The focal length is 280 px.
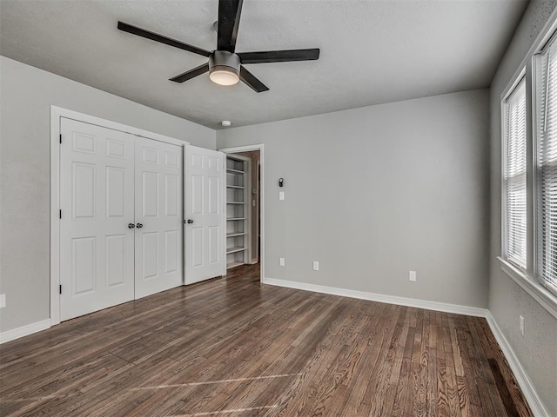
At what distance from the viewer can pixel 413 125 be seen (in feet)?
11.6

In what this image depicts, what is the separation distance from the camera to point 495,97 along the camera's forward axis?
9.40 ft

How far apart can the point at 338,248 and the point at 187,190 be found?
2.40 meters

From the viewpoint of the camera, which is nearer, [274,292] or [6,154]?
[6,154]

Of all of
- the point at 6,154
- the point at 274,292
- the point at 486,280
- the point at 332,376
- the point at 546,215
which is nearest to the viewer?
the point at 546,215

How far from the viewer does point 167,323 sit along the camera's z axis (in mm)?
2971

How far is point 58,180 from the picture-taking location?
296cm

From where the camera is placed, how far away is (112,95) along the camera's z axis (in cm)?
345

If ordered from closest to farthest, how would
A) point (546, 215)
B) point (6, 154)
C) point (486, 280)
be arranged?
point (546, 215) → point (6, 154) → point (486, 280)

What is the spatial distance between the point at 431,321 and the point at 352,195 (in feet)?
5.73

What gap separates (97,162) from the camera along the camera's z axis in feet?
10.8

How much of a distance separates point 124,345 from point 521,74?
382 cm

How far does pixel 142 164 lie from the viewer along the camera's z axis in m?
3.78

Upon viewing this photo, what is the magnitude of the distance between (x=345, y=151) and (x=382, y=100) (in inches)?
30.8

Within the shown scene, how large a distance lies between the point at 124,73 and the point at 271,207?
259cm

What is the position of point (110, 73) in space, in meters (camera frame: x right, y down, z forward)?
(-1.70, -1.37, 2.87)

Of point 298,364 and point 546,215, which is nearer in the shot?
point 546,215

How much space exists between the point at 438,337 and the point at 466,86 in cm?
267

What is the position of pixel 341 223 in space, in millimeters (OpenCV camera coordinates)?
(880, 212, 3963)

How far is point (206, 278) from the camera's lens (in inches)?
184

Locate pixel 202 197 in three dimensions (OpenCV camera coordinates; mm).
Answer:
(-1226, -175, 4574)

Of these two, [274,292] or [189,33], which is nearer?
[189,33]

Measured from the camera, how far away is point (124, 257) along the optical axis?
3584mm
